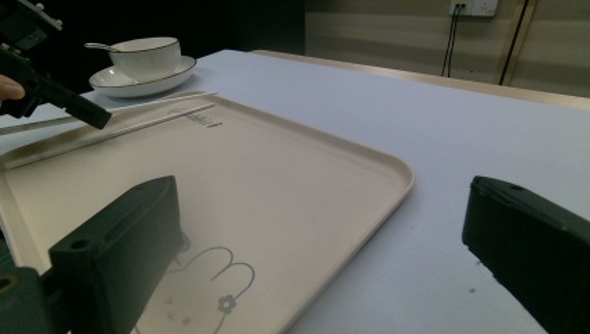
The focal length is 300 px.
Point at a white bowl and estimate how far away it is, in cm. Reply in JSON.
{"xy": [146, 60], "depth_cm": 47.0}
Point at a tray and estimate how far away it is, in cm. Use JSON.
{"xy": [290, 191], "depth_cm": 25.8}
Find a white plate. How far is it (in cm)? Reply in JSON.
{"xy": [112, 84], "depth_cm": 49.6}
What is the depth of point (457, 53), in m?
1.367
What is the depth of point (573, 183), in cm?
24.3
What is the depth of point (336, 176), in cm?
27.1
